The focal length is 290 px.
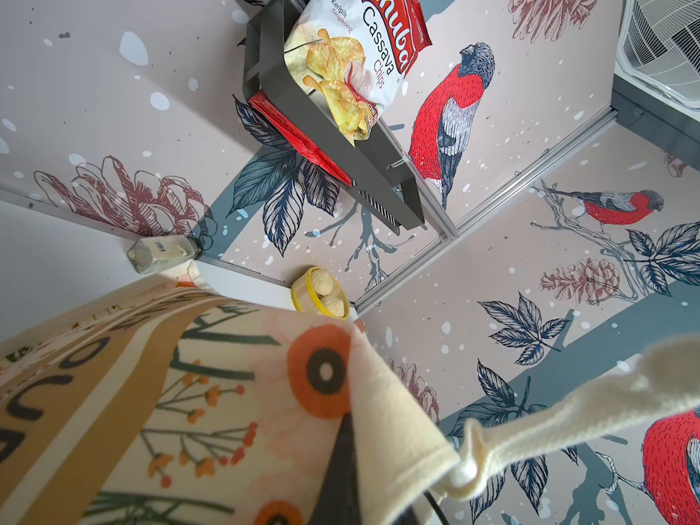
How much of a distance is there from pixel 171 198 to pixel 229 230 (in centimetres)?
12.7

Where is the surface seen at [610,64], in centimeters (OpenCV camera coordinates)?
(63.9, -45.6, 69.2)

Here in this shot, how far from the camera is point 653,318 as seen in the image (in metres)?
0.652

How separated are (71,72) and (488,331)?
0.972 meters

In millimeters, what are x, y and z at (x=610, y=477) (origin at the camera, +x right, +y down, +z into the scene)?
(575, 442, 638)

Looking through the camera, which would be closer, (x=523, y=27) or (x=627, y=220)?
(x=523, y=27)

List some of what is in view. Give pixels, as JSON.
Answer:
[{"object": "off-white handle", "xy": [578, 410]}, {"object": "floral cloth", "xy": [213, 410]}]

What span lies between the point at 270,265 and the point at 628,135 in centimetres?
101.8

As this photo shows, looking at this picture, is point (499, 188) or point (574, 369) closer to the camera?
point (574, 369)

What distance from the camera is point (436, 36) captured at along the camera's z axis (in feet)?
1.645

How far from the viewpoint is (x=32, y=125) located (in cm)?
38.1

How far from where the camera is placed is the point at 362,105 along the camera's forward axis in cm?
38.9

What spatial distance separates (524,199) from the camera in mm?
890

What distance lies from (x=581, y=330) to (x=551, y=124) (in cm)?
51.6

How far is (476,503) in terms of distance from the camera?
0.775 meters

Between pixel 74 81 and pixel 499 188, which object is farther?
pixel 499 188

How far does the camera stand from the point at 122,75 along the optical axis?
1.251 feet

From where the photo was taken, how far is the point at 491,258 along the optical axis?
2.946 ft
